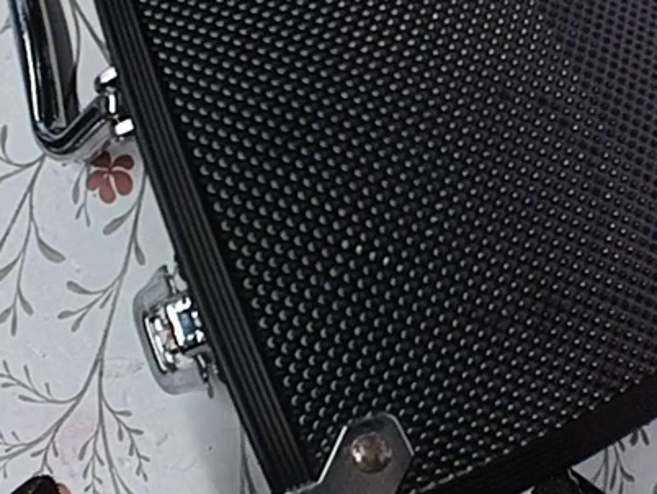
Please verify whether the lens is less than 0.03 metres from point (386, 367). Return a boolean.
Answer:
false
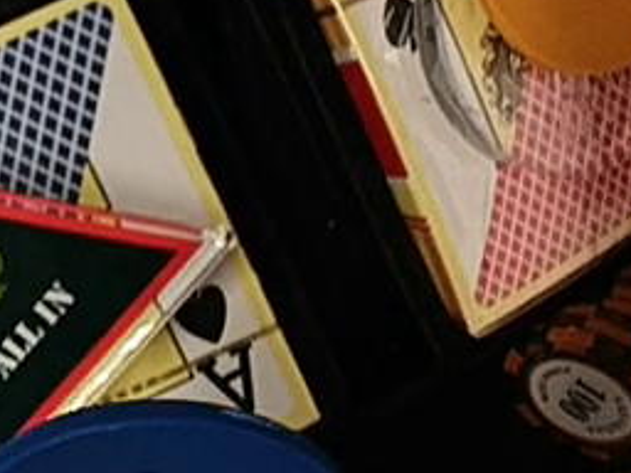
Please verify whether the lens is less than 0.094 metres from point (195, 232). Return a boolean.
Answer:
false
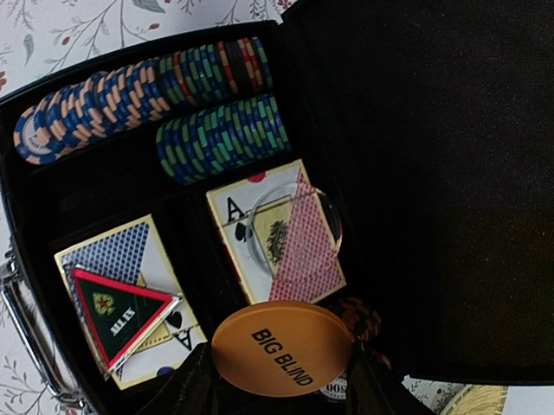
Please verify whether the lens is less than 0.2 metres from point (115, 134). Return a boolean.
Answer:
true
